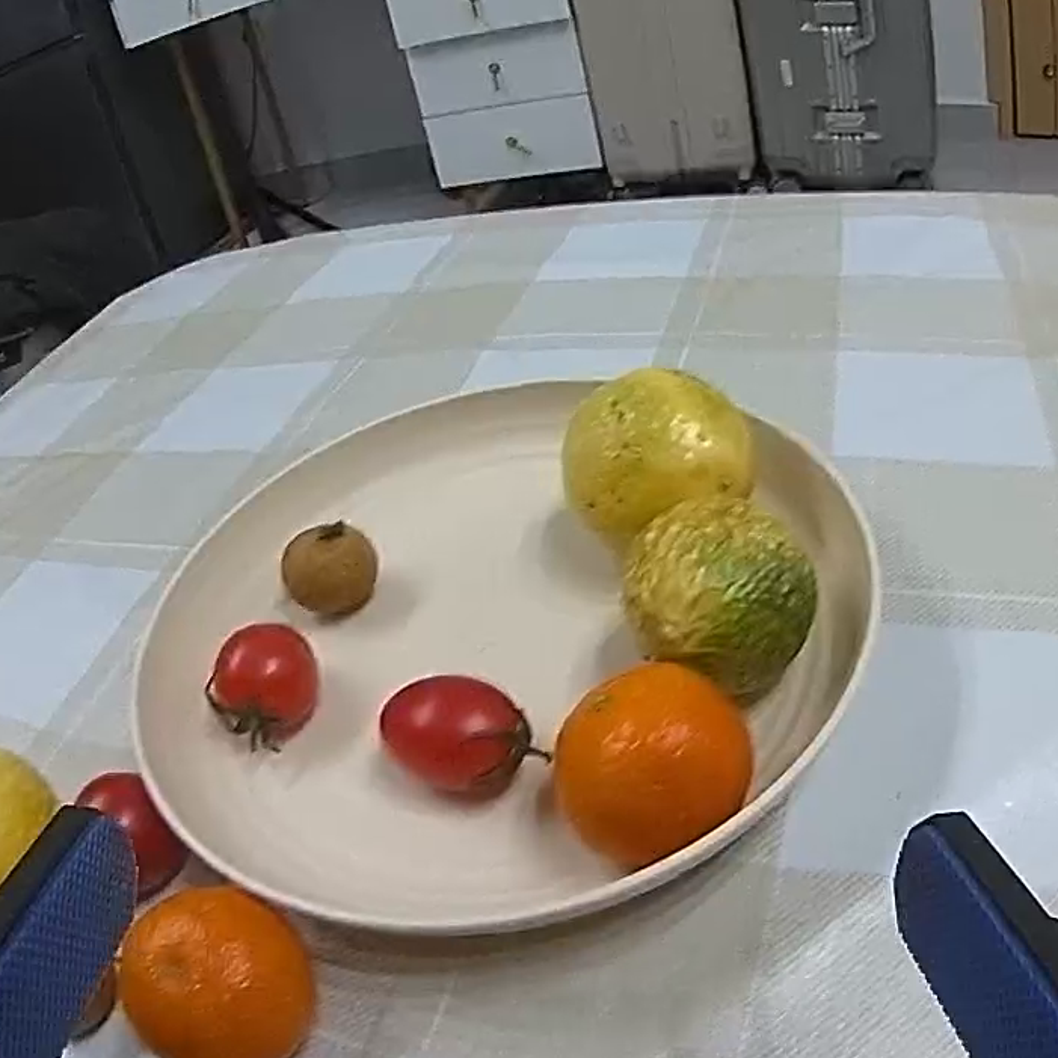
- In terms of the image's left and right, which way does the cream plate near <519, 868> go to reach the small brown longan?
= left
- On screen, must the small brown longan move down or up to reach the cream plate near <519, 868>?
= down
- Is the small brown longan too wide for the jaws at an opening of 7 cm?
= no
